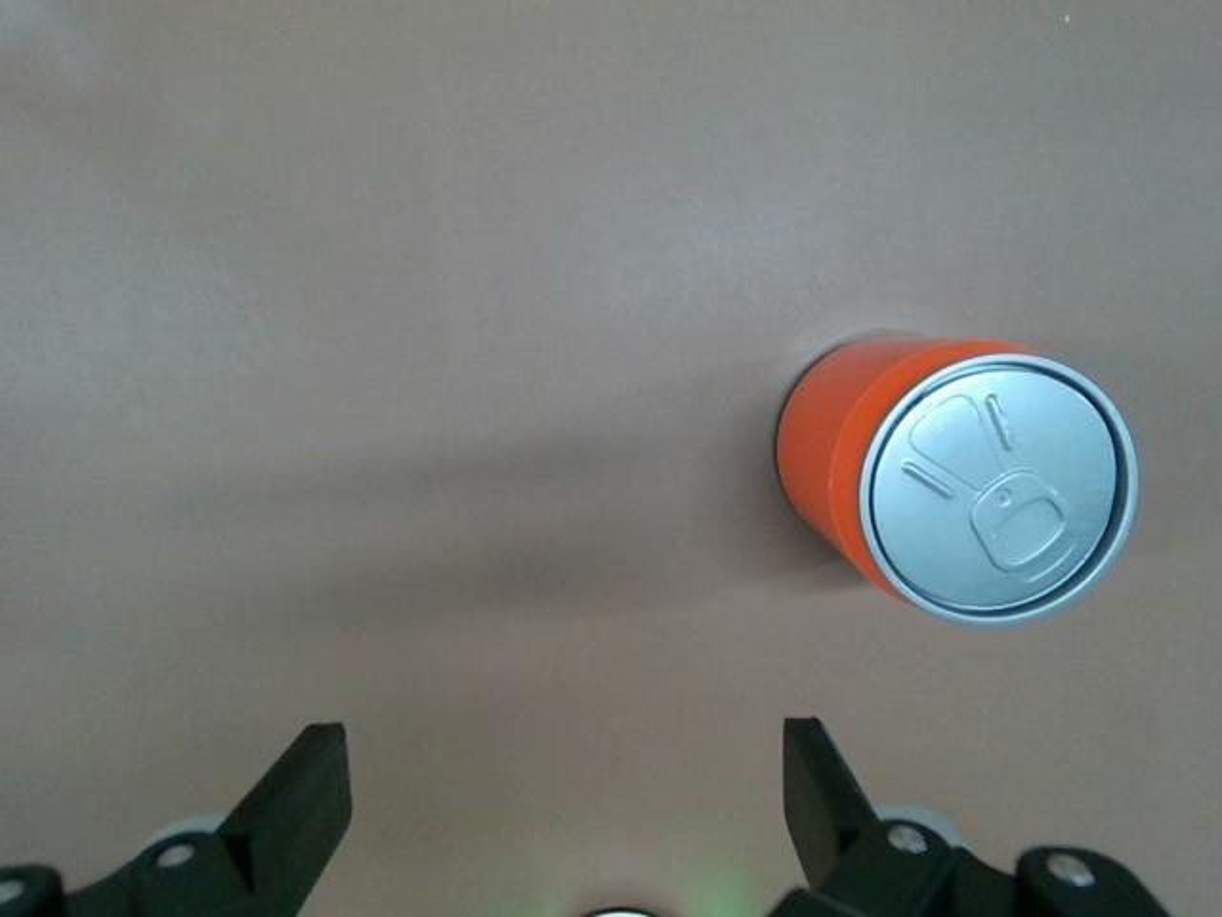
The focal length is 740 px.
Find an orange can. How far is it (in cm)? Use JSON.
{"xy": [965, 467], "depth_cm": 43.4}
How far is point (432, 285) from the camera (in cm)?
61.7
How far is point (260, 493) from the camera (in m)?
0.654
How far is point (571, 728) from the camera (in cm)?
68.9
